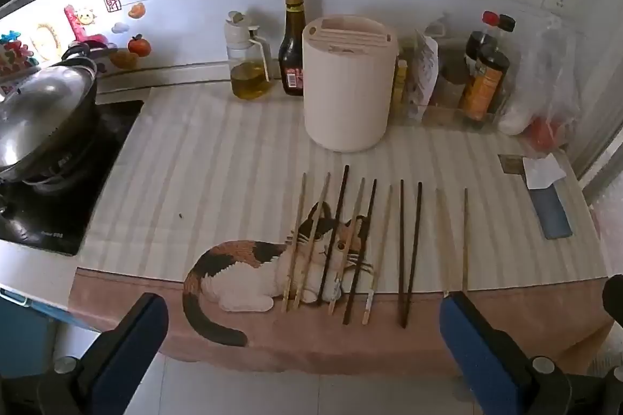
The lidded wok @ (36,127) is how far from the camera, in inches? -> Roughly 18.0 in.
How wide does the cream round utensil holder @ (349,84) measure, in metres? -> Somewhere near 0.139 m.
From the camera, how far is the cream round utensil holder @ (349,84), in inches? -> About 17.6 in.
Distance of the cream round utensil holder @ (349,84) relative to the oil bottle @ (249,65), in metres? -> 0.245 m
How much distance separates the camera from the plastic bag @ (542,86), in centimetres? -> About 46.2 cm.
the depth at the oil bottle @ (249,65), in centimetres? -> It's 59.5 cm away.
